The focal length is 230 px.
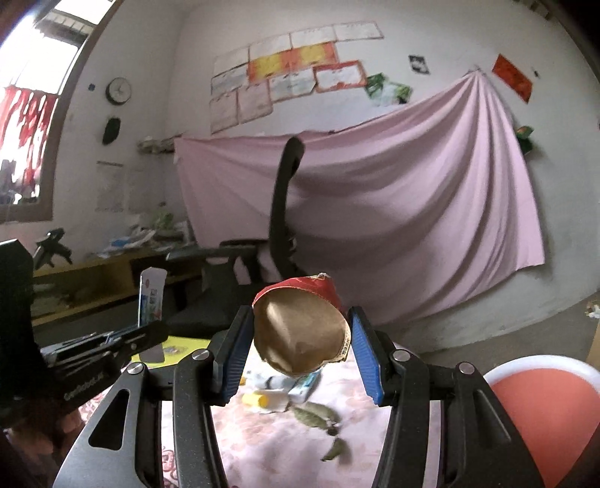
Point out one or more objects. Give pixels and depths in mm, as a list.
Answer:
- small wrapper (305, 386): 255 mm
- crushed red paper cup (300, 334): 112 mm

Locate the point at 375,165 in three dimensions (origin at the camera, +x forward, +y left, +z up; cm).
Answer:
(94.5, -35.3, 38.0)

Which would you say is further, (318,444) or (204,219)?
(204,219)

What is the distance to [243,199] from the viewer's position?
1088 mm

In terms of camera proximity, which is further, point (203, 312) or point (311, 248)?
point (311, 248)

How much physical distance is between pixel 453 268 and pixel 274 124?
1149mm

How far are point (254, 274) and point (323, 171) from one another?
56.8 cm

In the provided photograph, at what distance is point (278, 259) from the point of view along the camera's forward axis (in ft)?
2.025

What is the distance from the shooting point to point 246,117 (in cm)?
113.7

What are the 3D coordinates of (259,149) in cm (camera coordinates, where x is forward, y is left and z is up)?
(105.4, 18.5, 49.6)

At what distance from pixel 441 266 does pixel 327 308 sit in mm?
1016

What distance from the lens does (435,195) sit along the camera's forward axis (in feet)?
2.893

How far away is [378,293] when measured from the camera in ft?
3.249

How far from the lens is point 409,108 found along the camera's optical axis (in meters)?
0.874

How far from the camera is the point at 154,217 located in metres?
1.124

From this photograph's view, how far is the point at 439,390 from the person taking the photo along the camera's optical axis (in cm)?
6.0

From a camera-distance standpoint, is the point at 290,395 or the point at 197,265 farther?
the point at 197,265

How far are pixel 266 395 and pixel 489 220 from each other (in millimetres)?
1165
